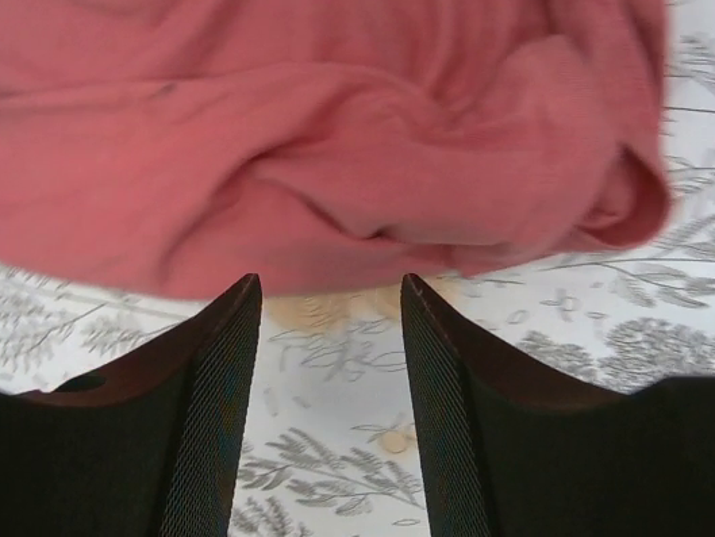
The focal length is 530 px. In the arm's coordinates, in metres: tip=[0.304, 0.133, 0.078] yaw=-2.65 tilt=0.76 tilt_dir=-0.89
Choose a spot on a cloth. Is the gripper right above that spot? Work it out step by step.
Cloth: pixel (176, 91)
Going straight down, the gripper lands at: (354, 255)
Gap right in the picture ≈ -0.076 m
Gap up in the picture ≈ 0.062 m
Picture right, in the arm's axes = (cos(yaw), sin(yaw)) = (cos(-2.65), sin(-2.65)) = (-0.882, -0.472)
Picture up, in the arm's axes = (-sin(yaw), cos(yaw)) = (0.472, -0.882)
Move = gap right × picture right + gap up × picture up = -0.076 × (-0.882, -0.472) + 0.062 × (0.472, -0.882) = (0.096, -0.019) m
New position = tip + move = (0.304, 0.133) + (0.096, -0.019) = (0.400, 0.114) m
Length of the move = √(0.096² + (-0.019)²) = 0.098 m
Lined up (within 0.02 m)? 0.098 ≥ 0.02, so no
